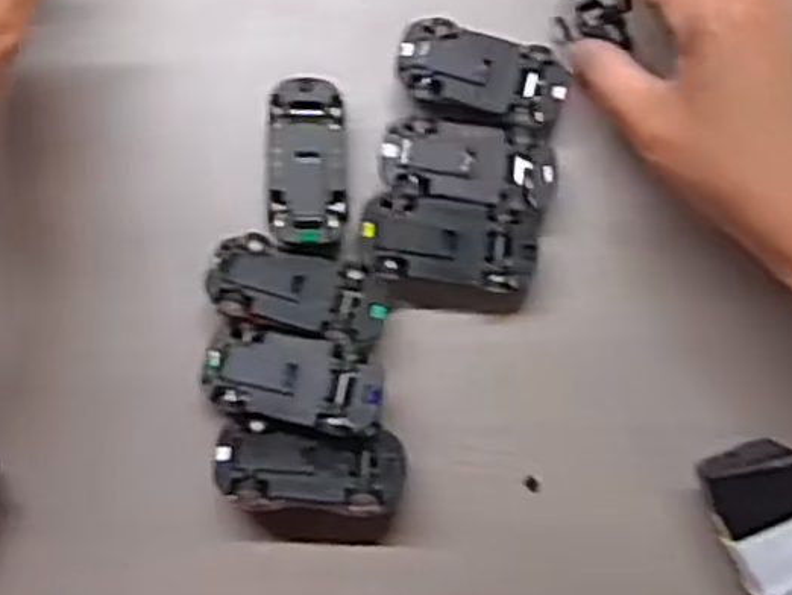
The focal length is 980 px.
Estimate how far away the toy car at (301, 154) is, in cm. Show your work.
Opposite edges: (307, 76), (307, 253)
Physical span: about 6.8 cm
Apparent span = 253 - 76 = 177 px
Depth = focal length * physical span / apparent span = 980 * 6.8 / 177 = 37.6 cm
